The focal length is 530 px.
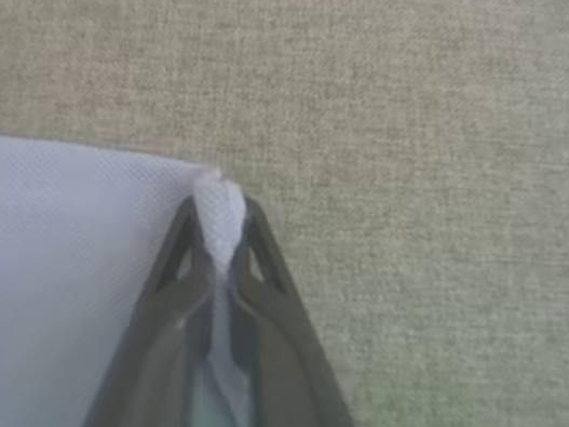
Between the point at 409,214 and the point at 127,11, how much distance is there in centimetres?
8.8

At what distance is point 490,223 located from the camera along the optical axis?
137 mm

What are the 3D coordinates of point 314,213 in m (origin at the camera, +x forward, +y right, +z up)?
(0.129, 0.007, 0.000)

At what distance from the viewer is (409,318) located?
5.11 inches

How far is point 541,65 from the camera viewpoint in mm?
148

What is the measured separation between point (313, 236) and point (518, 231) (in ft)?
0.161

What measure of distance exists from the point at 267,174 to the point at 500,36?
0.074m

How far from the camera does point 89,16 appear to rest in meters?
0.132

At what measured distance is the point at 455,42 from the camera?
0.145 metres

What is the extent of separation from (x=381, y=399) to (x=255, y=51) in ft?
0.287

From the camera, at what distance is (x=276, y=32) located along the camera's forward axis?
0.138 meters

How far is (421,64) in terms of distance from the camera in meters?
0.142

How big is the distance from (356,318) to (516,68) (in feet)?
0.255

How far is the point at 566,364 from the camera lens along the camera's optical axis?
5.30 inches

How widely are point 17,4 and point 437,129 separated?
0.376ft

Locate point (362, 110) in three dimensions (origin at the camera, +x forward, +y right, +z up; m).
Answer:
(0.136, 0.019, 0.026)

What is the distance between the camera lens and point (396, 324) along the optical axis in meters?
0.129

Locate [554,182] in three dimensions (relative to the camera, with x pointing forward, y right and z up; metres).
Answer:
(0.141, 0.065, 0.008)
